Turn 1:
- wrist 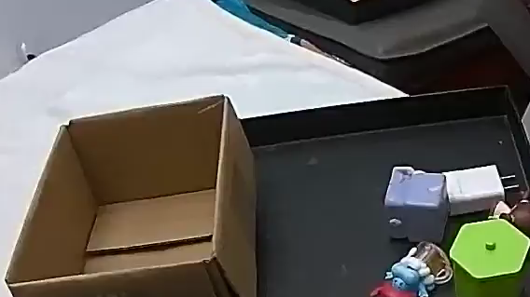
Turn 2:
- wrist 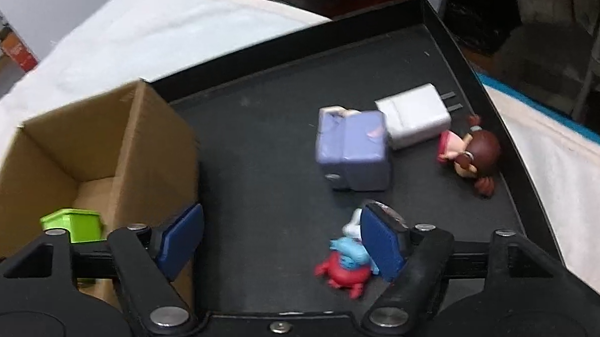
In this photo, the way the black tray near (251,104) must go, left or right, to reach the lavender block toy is right.
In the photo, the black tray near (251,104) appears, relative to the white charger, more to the left.
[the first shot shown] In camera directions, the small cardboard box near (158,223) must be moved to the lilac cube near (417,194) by 0.20 metres right, 0.02 metres up and 0.07 metres back.
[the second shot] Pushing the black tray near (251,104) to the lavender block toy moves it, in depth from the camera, closer
